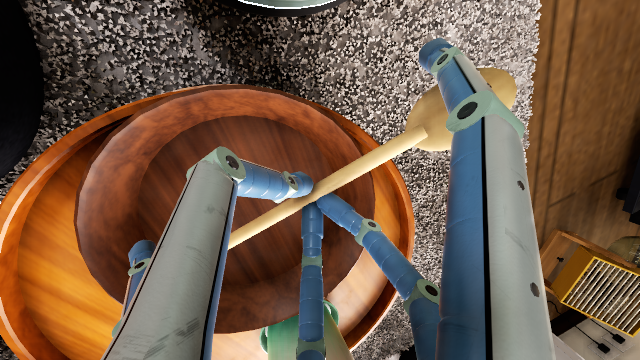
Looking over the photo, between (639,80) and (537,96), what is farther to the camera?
(639,80)

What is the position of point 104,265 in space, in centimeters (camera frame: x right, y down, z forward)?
(-18.9, 7.5, 22.0)

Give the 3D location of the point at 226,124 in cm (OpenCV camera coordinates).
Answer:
(-9.0, -5.3, 24.2)

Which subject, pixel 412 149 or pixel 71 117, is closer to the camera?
pixel 71 117

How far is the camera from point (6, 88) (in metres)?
0.35

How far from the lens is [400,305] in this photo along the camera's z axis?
94.2 centimetres

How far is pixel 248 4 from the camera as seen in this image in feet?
1.05

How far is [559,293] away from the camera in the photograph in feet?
3.32

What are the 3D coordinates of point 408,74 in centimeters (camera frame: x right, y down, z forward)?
(21.4, -25.5, 60.8)

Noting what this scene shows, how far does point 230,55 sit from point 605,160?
1418mm

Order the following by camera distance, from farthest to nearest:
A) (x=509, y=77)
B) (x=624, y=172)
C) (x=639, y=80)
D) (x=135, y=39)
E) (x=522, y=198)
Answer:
(x=624, y=172)
(x=639, y=80)
(x=135, y=39)
(x=509, y=77)
(x=522, y=198)

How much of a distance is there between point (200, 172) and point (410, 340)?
1.25 m

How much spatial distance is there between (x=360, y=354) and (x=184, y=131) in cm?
107.9

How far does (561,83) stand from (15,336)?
125.7 cm

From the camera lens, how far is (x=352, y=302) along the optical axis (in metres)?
0.40

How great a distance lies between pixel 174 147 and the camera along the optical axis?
236 millimetres

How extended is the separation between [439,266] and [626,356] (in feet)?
4.04

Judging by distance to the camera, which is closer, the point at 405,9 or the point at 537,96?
the point at 405,9

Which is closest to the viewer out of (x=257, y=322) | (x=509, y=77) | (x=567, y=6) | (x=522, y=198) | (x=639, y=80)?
(x=522, y=198)

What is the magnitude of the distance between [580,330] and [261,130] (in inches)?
79.19

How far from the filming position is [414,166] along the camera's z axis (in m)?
0.71

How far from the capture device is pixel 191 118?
0.22m

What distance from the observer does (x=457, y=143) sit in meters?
0.07
